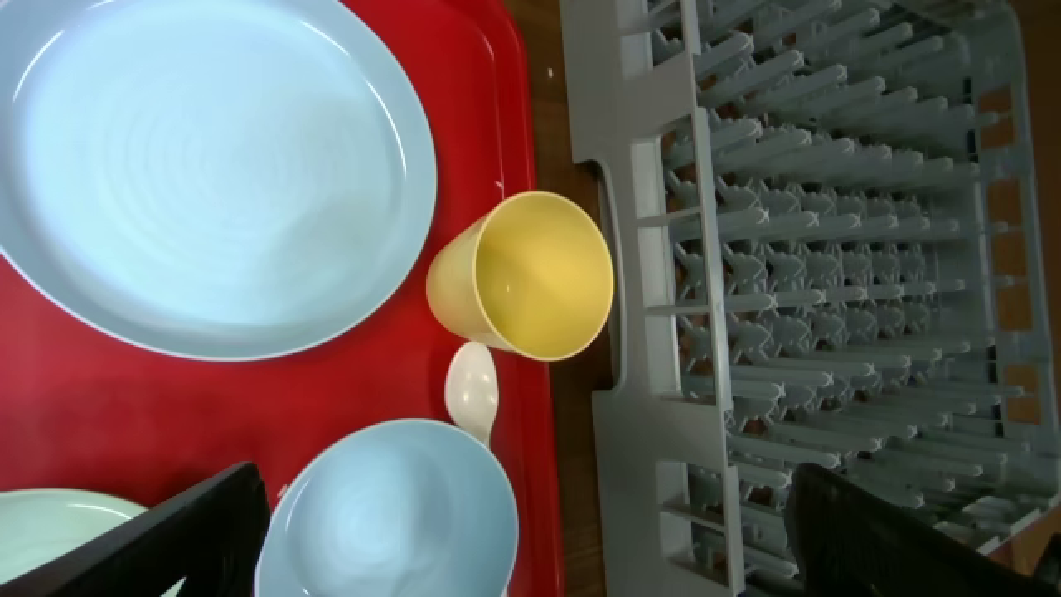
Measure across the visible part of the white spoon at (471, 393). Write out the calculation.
Actual span ≈ 3.0 cm
Opposite edges: (445, 393), (498, 393)
Span in the image = 498 − 445 = 53 px
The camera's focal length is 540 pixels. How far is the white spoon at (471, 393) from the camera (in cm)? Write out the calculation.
Distance from the camera = focal length × actual span ÷ span in the image = 540 × 3.0 ÷ 53 = 30.6 cm
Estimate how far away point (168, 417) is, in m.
0.235
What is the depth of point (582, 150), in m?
0.349
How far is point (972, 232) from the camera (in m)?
0.541
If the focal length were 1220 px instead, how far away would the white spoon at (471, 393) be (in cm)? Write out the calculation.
Distance from the camera = focal length × actual span ÷ span in the image = 1220 × 3.0 ÷ 53 = 69.1 cm
